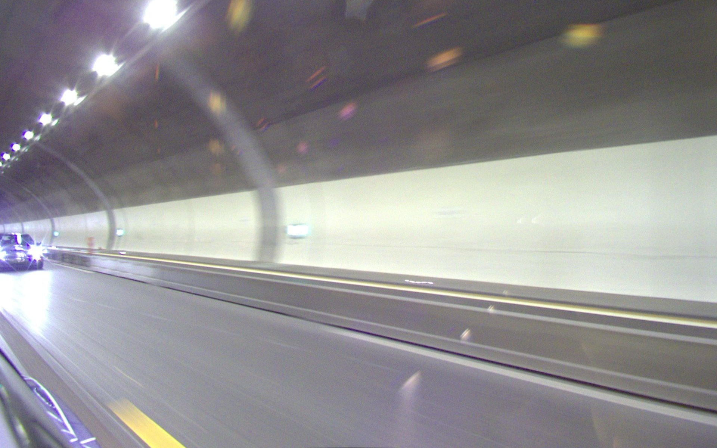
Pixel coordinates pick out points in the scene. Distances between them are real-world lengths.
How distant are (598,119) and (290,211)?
10.4m

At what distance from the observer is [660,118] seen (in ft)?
22.9

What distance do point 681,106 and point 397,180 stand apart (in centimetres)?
644

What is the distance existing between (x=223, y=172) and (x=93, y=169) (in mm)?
14665

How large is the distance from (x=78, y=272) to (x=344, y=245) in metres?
9.42

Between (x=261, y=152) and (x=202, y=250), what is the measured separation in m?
7.40

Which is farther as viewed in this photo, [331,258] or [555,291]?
[331,258]

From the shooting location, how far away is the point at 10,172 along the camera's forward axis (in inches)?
1409

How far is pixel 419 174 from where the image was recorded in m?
10.6

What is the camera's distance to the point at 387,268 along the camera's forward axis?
11.3 metres

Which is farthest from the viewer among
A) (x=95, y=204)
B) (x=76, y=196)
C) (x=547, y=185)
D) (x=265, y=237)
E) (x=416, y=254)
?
(x=76, y=196)

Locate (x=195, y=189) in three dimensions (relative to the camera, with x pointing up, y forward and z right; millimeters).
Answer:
(1655, 18938, -7996)

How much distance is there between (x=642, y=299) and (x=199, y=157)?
1659 cm

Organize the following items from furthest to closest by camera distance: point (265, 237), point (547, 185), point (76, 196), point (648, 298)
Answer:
point (76, 196), point (265, 237), point (547, 185), point (648, 298)

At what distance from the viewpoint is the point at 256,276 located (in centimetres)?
1121

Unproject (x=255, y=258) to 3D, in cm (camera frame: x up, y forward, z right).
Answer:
(-148, 1580, -412)

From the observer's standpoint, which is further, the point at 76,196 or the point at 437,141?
the point at 76,196

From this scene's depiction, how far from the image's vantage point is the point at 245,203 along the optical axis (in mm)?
16560

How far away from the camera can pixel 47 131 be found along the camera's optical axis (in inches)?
859

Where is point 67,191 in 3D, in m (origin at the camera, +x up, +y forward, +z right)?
(2.63, 32.40, -24.79)

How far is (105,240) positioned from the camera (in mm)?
29496

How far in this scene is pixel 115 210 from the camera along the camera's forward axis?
2763 cm

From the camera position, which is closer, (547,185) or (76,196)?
(547,185)
